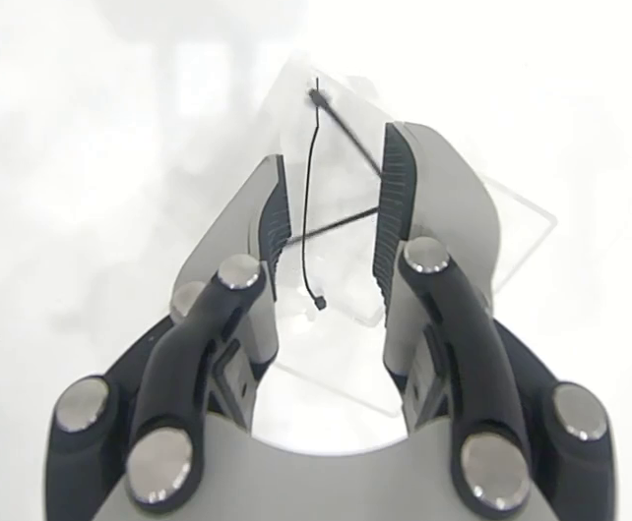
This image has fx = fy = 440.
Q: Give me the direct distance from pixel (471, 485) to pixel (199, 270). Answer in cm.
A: Approximately 6.0 centimetres.
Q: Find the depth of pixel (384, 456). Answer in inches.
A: Approximately 2.7 inches.
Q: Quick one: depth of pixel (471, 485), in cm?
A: Approximately 6.2 centimetres.
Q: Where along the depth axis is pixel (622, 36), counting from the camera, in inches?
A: Approximately 5.8 inches.
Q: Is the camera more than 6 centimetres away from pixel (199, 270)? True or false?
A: True.
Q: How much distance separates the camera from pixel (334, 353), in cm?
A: Approximately 21.6 centimetres.
